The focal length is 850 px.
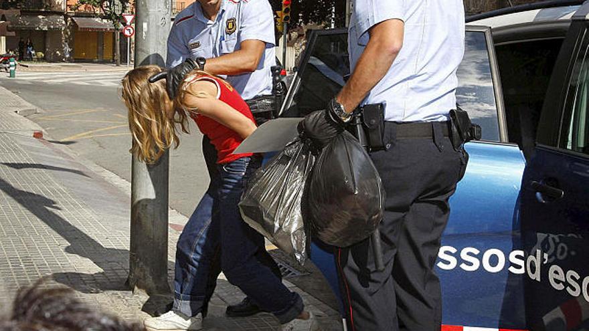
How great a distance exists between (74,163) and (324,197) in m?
8.35

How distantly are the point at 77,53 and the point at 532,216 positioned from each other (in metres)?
58.8

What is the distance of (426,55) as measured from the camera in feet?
10.0

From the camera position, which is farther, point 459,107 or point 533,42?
point 533,42

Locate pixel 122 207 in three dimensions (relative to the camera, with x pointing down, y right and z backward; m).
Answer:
(0.38, -1.57, -7.76)

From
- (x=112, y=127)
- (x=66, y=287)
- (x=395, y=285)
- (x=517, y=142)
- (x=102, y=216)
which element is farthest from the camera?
(x=112, y=127)

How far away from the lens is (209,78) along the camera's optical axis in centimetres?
379

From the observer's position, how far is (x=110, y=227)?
655cm

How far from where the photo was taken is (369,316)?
3.05 m

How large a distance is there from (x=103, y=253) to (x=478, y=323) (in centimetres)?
299

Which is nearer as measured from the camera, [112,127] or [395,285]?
[395,285]

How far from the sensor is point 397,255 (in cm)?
311

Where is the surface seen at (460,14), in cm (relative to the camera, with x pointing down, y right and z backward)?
(-56, 62, -318)

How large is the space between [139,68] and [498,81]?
62.2 inches

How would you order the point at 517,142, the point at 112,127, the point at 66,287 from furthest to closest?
the point at 112,127 > the point at 517,142 > the point at 66,287

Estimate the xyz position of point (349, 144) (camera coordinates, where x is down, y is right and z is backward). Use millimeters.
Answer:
(-73, 188, -2908)

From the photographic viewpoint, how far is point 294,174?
314 cm

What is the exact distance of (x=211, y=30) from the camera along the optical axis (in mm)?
4285

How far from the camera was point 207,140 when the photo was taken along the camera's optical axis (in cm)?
411

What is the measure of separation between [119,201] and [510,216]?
553cm

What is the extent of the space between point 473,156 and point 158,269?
6.72ft

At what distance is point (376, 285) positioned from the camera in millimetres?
3025

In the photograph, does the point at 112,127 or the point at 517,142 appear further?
the point at 112,127
